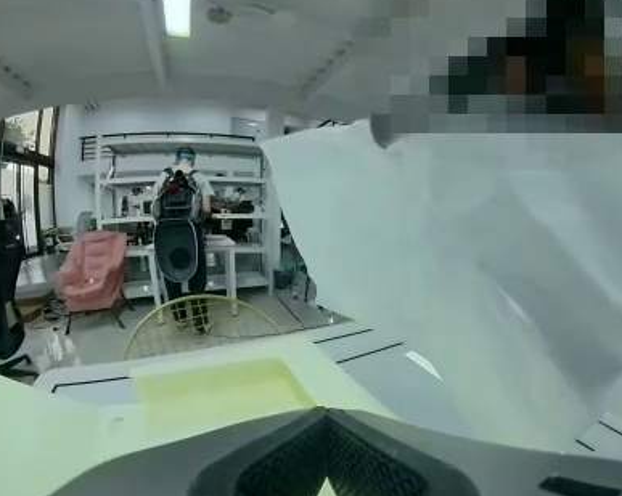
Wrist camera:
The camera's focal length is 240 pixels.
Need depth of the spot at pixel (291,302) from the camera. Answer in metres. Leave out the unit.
2.789
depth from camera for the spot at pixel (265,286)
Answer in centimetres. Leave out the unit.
331.4
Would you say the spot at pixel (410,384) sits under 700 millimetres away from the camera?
Yes
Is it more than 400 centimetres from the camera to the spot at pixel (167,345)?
No
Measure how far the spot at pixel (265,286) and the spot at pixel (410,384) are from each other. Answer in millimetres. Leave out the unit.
3127
